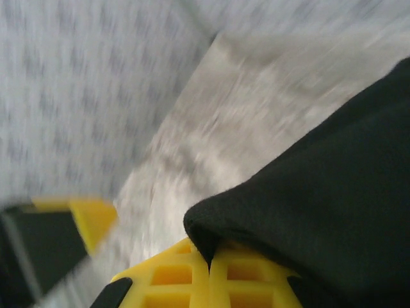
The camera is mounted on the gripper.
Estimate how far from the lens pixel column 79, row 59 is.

548 mm.

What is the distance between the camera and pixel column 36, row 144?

543 mm.

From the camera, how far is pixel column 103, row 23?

558 mm.

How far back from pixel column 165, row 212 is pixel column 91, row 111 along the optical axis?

78 mm.

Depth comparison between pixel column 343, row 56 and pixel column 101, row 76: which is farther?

Pixel column 101, row 76.

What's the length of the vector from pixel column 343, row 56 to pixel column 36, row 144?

639 mm.

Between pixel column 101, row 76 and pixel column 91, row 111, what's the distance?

86 mm.

